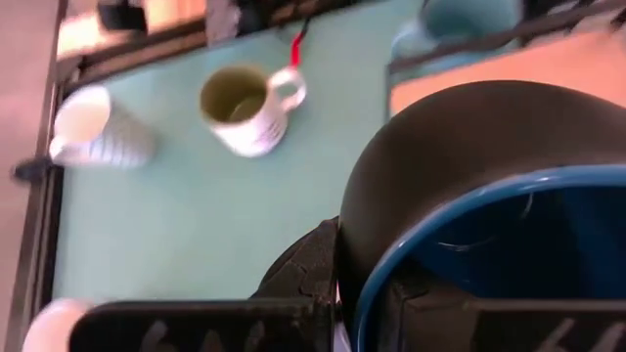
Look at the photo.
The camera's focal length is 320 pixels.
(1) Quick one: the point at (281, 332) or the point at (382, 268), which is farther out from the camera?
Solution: point at (382, 268)
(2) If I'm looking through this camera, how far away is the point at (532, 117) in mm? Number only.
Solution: 72
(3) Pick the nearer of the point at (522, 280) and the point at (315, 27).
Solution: point at (522, 280)
